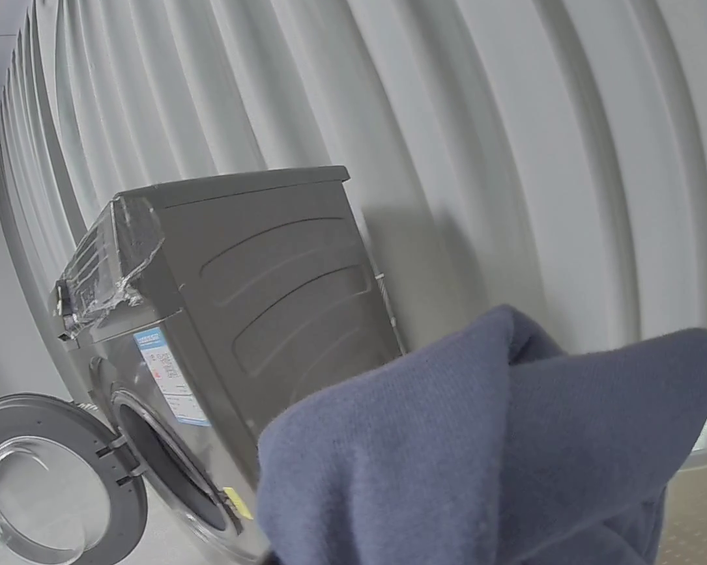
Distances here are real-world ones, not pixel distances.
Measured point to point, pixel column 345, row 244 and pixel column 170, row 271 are 299 mm apart.
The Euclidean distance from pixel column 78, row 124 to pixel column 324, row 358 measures 1691 mm.
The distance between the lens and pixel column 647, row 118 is 436 mm.
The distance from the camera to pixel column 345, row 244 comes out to 548 mm.
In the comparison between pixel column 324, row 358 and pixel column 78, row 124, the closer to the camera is pixel column 324, row 358.
